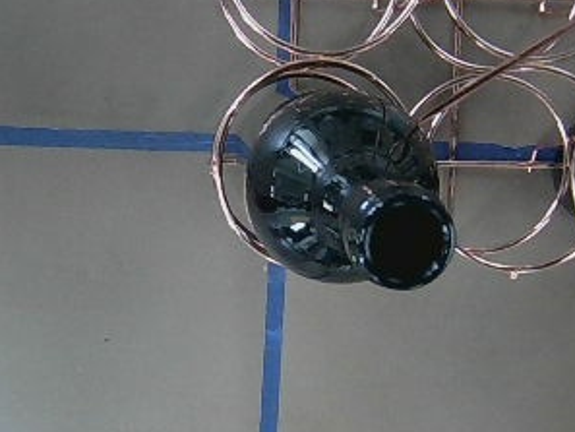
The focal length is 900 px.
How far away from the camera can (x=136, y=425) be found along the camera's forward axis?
48.6 cm

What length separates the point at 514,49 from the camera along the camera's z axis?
1.591ft

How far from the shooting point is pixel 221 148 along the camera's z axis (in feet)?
1.39

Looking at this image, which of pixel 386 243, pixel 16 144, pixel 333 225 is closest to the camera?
pixel 386 243

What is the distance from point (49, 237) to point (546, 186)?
26.7cm

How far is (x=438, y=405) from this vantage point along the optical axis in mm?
502

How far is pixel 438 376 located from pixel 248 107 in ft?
0.59

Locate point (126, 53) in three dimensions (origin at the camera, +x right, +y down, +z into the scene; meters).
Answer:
(-0.083, -0.084, 0.470)

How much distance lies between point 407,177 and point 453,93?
0.616 feet

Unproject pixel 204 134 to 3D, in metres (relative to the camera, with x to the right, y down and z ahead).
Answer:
(-0.044, -0.042, 0.477)

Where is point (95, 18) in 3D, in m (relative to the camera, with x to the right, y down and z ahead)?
(-0.098, -0.101, 0.467)

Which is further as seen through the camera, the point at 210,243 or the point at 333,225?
the point at 210,243

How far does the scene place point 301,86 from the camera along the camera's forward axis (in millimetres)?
442

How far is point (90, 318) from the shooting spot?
0.48 m

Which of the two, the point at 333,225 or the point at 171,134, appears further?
the point at 171,134

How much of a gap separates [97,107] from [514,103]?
21.8 centimetres

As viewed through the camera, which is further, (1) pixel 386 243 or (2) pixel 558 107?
(2) pixel 558 107

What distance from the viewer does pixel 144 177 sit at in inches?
18.74

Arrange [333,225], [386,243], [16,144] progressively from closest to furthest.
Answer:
[386,243] < [333,225] < [16,144]

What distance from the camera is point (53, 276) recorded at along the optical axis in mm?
475

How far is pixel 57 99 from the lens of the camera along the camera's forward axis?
46.9 centimetres

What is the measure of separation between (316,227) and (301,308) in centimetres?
19.7

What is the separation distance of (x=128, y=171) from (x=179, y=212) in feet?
0.11
